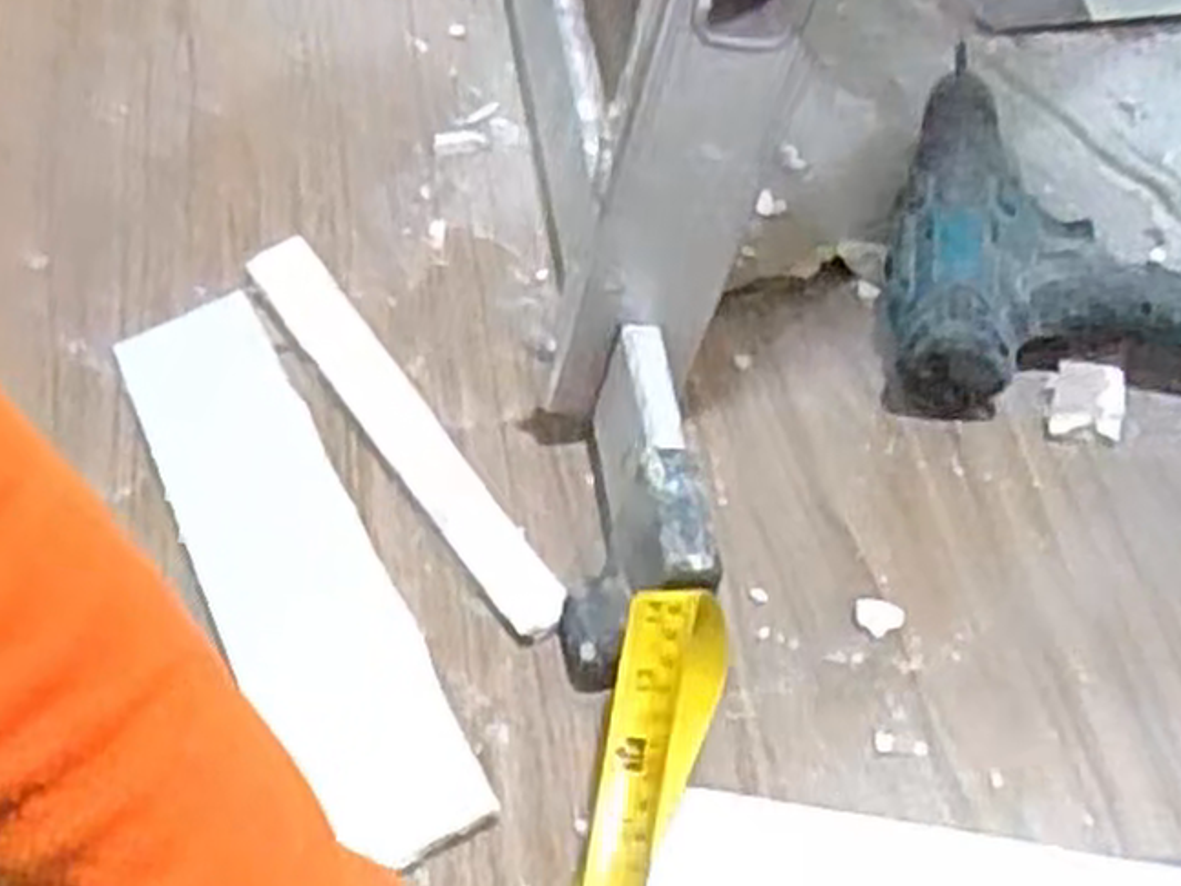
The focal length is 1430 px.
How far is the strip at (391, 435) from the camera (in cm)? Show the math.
Edges: (266, 248), (553, 630)
Physical span ≈ 21.7 cm
Apparent span = √((553 − 266)² + (630 − 248)²) = 478 px
Depth = focal length × physical span / apparent span = 1430 × 21.7 / 478 = 64.9 cm
